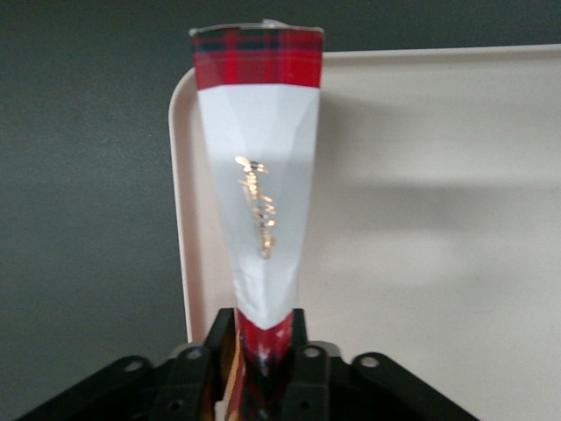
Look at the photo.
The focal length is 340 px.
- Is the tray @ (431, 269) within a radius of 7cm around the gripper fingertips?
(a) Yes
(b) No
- b
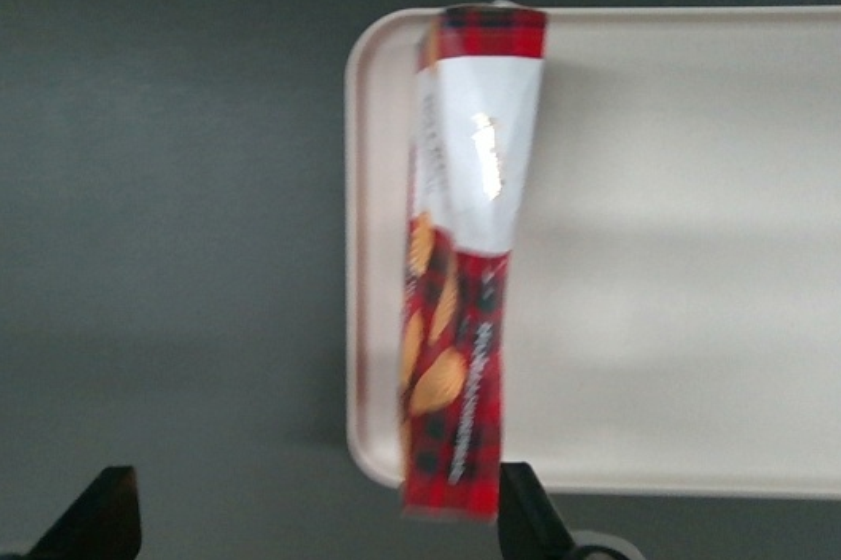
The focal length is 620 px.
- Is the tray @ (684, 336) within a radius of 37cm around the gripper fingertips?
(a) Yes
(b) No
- a
